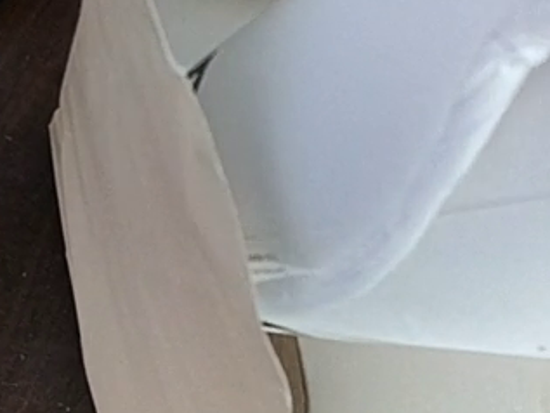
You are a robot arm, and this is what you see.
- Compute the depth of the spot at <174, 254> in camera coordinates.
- 0.107m
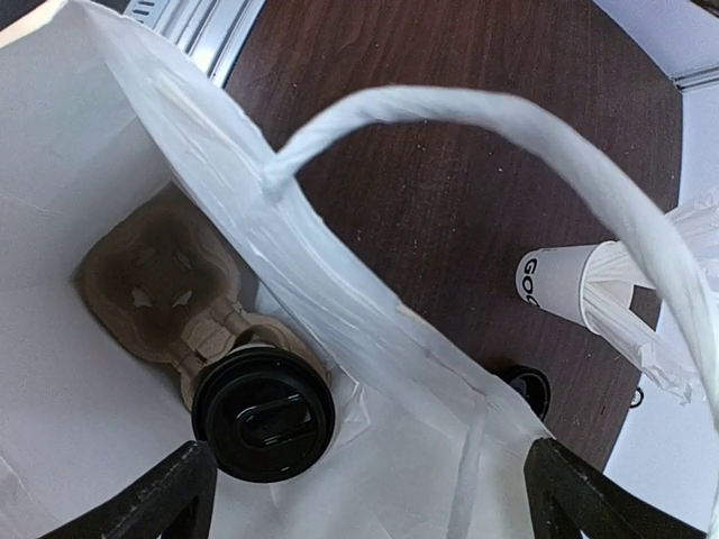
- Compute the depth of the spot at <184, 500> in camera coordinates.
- 0.077m
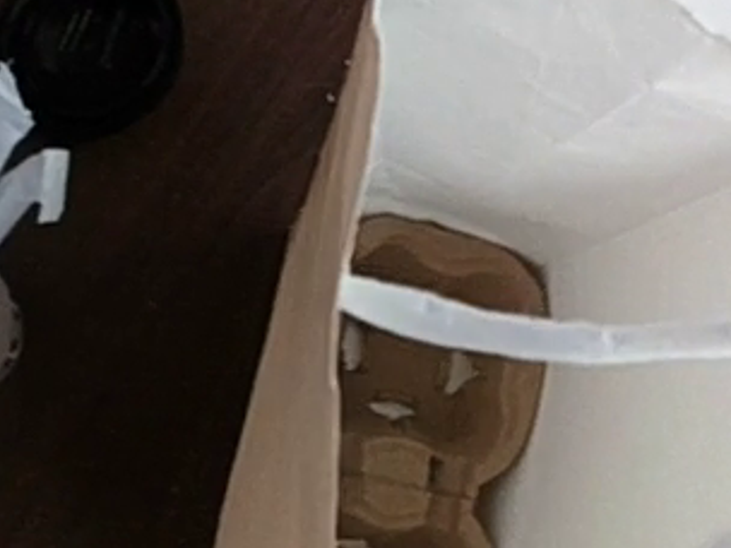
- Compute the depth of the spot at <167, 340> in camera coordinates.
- 0.358m
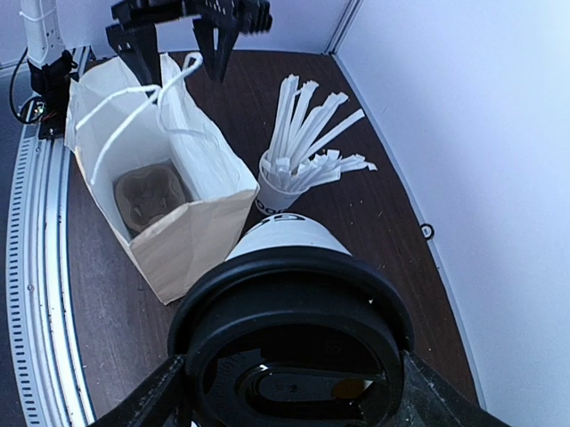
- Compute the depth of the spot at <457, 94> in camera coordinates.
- 0.528m
